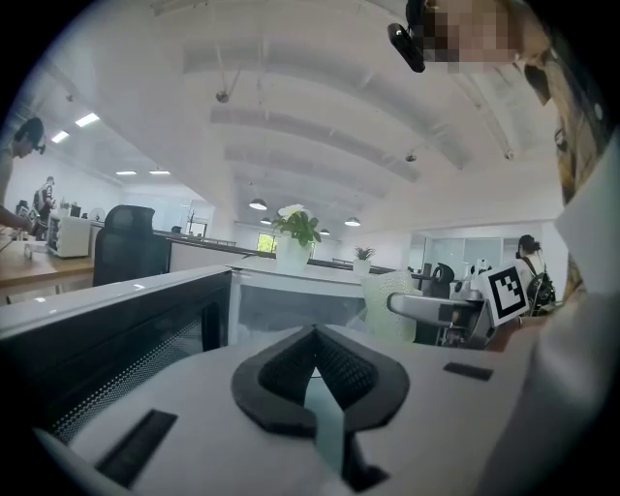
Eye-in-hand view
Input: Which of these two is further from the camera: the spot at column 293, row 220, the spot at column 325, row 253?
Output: Of the spot at column 293, row 220 and the spot at column 325, row 253, the one farther from the camera is the spot at column 325, row 253.
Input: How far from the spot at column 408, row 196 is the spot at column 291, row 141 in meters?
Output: The actual distance between the spot at column 291, row 141 and the spot at column 408, row 196 is close to 3.55 m.
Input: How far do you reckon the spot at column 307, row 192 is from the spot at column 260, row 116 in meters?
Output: A straight line from the spot at column 307, row 192 to the spot at column 260, row 116 would be 2.69 m long.
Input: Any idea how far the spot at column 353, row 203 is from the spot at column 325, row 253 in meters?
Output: The distance of the spot at column 353, row 203 from the spot at column 325, row 253 is about 2.25 m.
